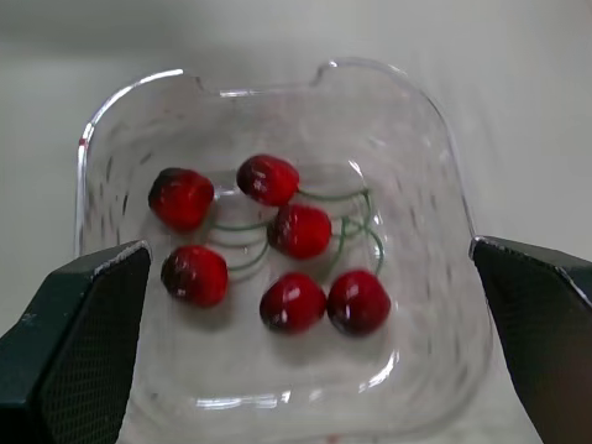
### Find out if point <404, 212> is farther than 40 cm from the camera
No

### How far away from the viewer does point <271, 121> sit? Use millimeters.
279 mm

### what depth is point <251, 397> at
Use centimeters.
22.8 cm

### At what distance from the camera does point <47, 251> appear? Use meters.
0.245 m

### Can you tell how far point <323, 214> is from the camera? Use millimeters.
243 mm

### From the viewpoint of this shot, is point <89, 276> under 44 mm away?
No

